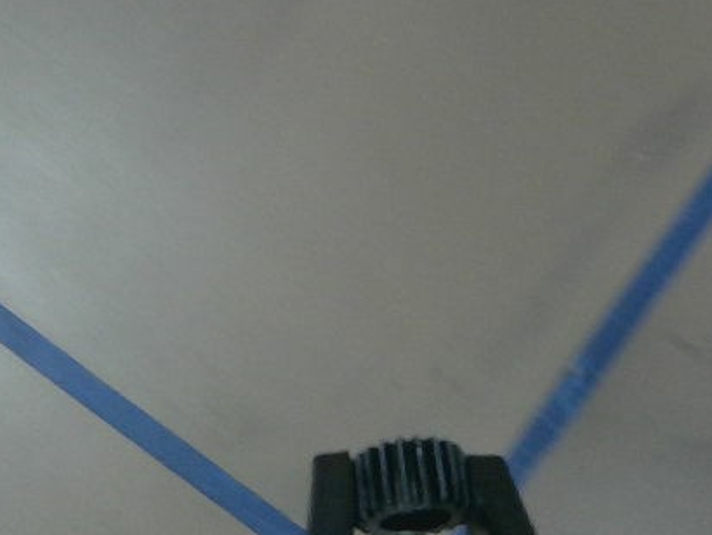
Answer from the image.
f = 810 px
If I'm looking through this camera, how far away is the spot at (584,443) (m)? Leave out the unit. 0.249
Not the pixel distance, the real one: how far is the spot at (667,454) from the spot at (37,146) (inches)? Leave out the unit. 8.4
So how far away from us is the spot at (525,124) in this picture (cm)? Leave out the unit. 24.1
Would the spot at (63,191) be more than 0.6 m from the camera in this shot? no
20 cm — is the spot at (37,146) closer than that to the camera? no
